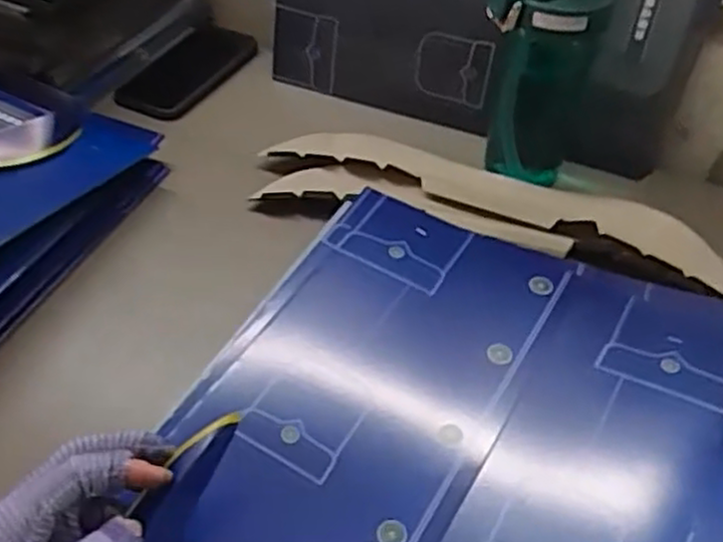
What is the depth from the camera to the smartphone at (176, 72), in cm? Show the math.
Edge pixels: (137, 111), (241, 33)
Actual size across the line of sight: about 13.8 cm
Size in pixels = sqrt((241 - 137)^2 + (111 - 33)^2) = 130 px
Focal length: about 770 px
Depth = focal length * actual size / size in pixels = 770 * 13.8 / 130 = 81.7 cm
